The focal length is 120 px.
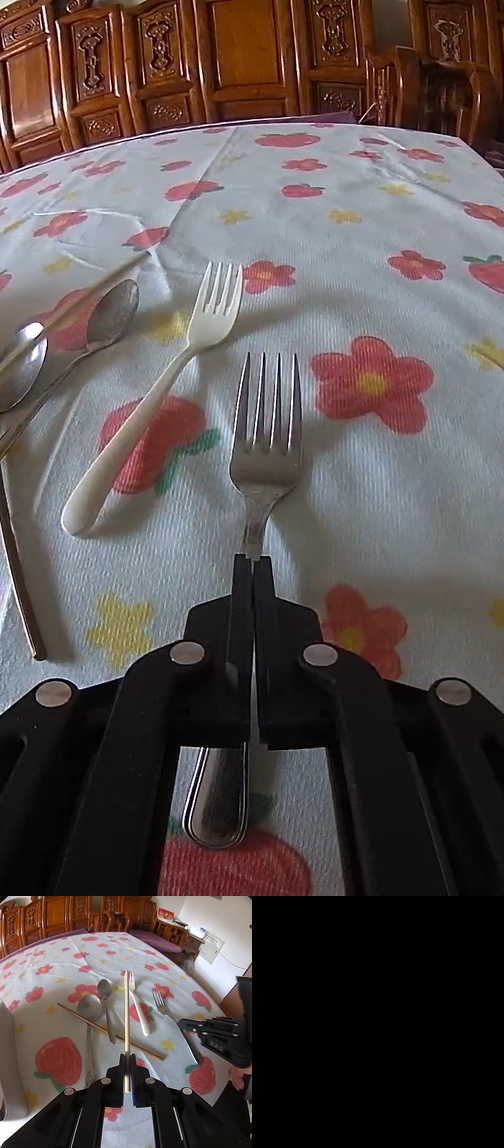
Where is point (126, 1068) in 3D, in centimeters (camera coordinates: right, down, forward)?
(0.1, 4.4, 10.7)

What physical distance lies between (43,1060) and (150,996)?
9.56 inches

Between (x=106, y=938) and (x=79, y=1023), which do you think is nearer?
(x=79, y=1023)

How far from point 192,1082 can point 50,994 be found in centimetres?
32.5

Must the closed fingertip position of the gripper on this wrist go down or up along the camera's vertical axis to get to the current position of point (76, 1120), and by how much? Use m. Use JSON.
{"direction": "down", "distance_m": 0.021}

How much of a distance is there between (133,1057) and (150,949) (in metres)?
0.502

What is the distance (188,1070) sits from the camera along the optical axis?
174mm

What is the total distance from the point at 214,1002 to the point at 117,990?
321mm

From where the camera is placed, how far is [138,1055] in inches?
6.94

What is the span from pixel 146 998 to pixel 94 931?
94.6 cm

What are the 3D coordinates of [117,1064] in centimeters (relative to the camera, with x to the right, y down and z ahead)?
(-1.2, 6.1, 16.4)

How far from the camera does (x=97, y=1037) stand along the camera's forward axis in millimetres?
181

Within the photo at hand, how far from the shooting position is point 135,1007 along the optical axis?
0.756ft

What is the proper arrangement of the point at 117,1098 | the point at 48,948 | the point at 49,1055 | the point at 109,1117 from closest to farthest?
the point at 117,1098, the point at 109,1117, the point at 49,1055, the point at 48,948

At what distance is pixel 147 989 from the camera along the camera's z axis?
0.268 m

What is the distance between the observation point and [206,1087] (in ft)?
0.522

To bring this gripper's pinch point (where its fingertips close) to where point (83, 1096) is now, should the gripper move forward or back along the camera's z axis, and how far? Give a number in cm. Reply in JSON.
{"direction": "back", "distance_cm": 6.1}

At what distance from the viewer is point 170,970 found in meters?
0.362

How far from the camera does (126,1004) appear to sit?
0.535ft

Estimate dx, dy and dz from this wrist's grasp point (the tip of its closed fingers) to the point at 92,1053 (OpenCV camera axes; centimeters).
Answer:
(-5.0, 0.4, 3.7)

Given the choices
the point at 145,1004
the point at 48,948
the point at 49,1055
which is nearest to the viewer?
the point at 49,1055

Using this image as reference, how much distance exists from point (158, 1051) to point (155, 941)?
992 millimetres

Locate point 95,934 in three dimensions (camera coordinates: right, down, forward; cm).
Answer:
(-15.8, -45.6, 48.0)

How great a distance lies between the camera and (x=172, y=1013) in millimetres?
242

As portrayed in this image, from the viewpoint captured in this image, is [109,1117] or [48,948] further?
[48,948]

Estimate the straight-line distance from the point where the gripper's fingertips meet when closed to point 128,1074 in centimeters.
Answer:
2.4

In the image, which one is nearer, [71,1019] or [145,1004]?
[71,1019]
